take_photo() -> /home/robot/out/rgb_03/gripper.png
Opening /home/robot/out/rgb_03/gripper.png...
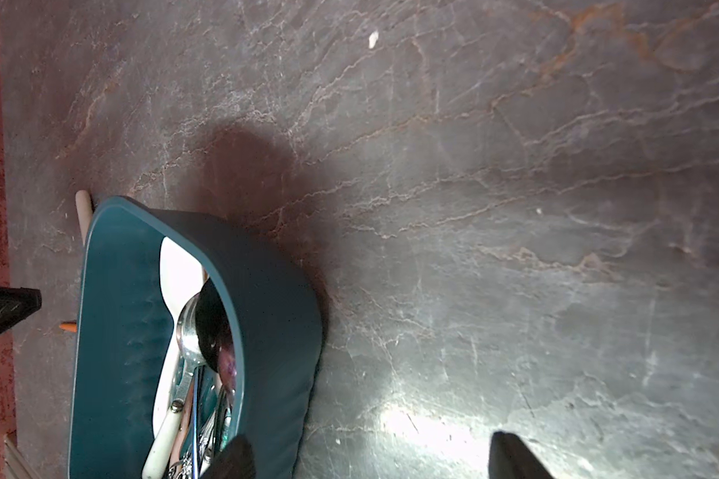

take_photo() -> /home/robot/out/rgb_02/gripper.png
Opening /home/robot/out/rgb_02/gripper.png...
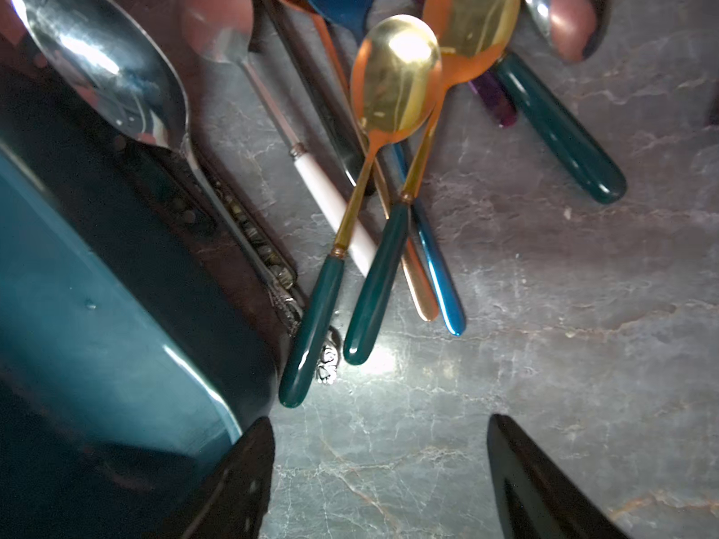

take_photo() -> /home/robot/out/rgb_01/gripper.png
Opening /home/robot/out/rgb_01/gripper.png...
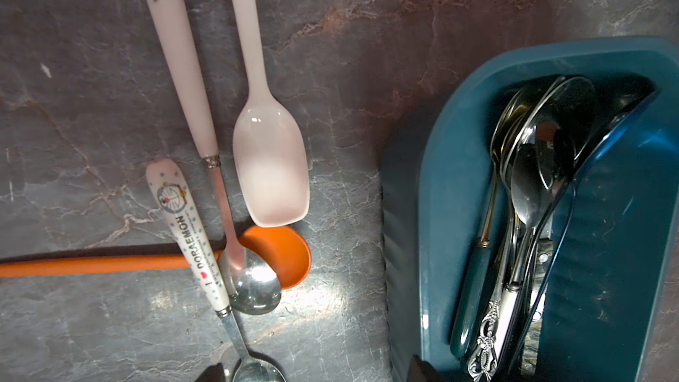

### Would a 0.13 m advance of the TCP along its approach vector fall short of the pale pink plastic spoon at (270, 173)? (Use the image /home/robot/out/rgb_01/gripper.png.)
No.

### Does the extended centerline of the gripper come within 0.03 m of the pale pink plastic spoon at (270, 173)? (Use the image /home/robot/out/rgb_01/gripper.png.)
No.

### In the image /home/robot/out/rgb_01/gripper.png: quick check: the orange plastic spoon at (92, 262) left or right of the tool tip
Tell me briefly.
Left.

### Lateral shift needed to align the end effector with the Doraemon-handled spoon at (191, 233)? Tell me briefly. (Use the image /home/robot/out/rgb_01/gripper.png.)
0.063 m to the left.

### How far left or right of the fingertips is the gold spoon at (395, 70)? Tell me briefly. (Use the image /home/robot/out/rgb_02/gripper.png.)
0.005 m to the right.

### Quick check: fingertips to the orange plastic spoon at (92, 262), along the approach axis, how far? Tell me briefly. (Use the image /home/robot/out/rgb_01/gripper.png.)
Close to 0.060 m.

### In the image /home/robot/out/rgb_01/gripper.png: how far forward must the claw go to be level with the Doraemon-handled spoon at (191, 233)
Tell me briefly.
0.059 m ahead.

